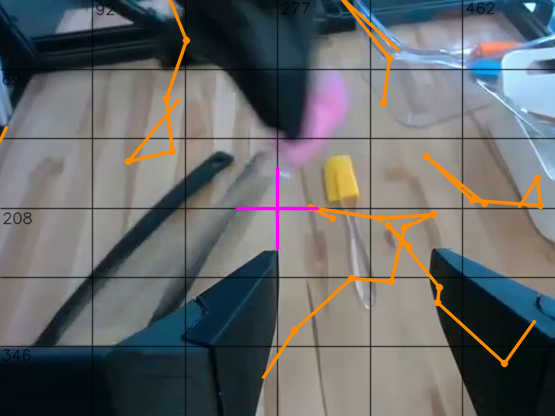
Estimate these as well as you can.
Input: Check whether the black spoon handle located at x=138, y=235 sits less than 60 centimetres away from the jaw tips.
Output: Yes.
